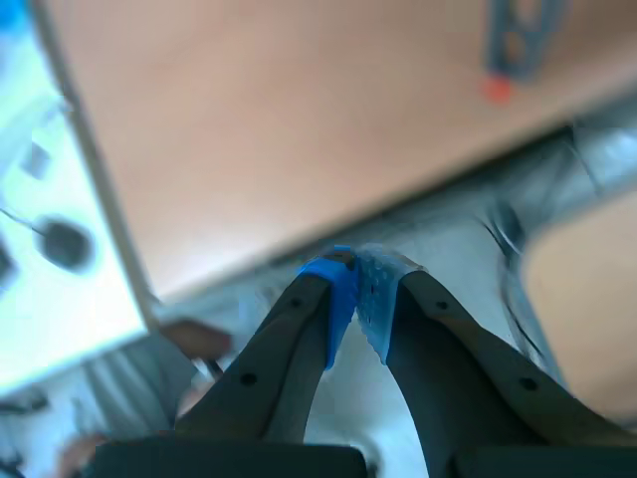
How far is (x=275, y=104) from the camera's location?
45.1cm

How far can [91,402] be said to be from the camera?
30.81 inches

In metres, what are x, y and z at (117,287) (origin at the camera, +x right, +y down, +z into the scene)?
(-0.288, 0.057, 0.549)

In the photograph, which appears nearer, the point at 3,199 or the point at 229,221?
the point at 229,221

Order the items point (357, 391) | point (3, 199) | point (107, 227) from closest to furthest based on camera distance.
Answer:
point (107, 227) < point (3, 199) < point (357, 391)

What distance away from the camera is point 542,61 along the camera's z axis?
35.4 centimetres

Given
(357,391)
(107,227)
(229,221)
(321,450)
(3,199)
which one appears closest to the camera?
(321,450)

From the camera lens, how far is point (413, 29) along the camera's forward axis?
0.392 metres

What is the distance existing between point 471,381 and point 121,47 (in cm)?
61.9

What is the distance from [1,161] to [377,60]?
2.018 feet

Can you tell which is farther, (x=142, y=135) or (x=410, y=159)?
(x=142, y=135)

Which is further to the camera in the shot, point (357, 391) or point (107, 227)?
point (357, 391)

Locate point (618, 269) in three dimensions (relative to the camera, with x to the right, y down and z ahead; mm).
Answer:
(256, 20, 334)

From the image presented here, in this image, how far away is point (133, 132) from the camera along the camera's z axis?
0.530 m

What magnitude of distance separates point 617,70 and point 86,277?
26.60 inches

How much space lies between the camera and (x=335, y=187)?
43.3cm

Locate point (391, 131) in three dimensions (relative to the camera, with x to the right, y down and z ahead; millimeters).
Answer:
(72, -119, 407)

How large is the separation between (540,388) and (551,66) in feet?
1.253

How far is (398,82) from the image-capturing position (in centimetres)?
40.0

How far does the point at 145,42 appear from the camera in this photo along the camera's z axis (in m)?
0.510

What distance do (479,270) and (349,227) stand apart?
711mm

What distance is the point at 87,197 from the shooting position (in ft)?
1.826

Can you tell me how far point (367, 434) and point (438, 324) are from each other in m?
1.259
